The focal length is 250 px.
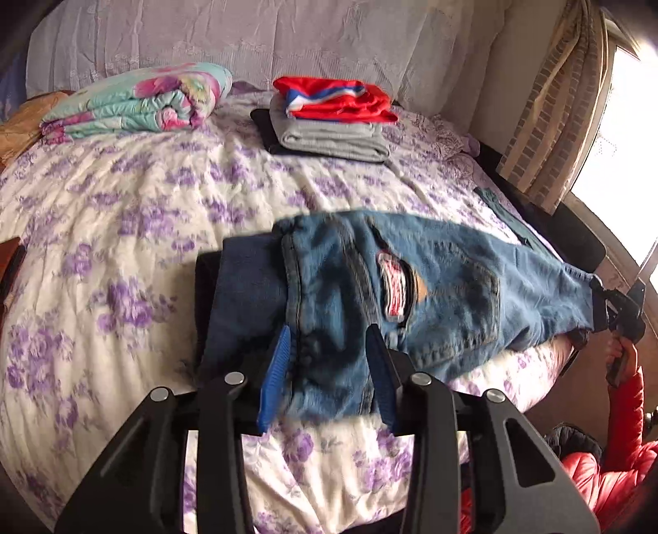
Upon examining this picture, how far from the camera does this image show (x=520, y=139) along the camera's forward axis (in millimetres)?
623

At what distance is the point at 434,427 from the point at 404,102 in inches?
40.81

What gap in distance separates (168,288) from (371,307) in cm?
13.2

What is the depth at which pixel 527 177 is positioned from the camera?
0.66 m

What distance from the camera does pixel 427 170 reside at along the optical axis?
655 millimetres

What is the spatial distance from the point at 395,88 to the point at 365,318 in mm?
943

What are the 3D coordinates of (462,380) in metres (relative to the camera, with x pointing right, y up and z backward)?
(0.110, -0.091, -0.170)

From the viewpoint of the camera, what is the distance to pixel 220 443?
0.153 feet

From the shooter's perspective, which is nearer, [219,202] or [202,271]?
[202,271]

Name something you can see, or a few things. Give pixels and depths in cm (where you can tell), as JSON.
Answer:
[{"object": "bed", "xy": [123, 214], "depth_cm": 17.9}, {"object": "red sleeve", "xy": [629, 411]}, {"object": "rolled flowered quilt", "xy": [136, 103]}]

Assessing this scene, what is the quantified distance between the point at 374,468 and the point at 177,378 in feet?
0.41

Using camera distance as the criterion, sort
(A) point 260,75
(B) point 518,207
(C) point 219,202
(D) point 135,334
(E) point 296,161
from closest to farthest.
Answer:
(D) point 135,334 < (C) point 219,202 < (E) point 296,161 < (A) point 260,75 < (B) point 518,207

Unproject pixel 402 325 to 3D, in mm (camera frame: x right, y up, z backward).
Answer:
(47, -35, -148)

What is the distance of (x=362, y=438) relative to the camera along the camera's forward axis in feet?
0.42

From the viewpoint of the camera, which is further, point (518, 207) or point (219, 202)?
point (518, 207)

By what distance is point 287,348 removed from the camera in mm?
107

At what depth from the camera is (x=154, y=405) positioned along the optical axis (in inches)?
2.16

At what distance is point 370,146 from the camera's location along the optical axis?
0.46m
